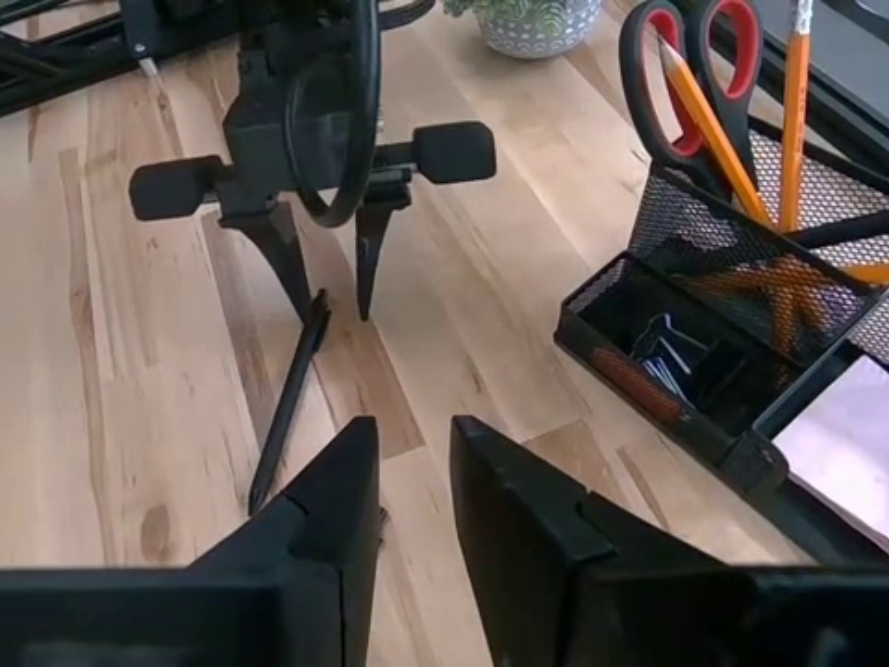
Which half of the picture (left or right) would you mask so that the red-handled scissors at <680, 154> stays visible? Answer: left
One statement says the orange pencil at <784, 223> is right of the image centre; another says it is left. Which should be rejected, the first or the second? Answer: the second
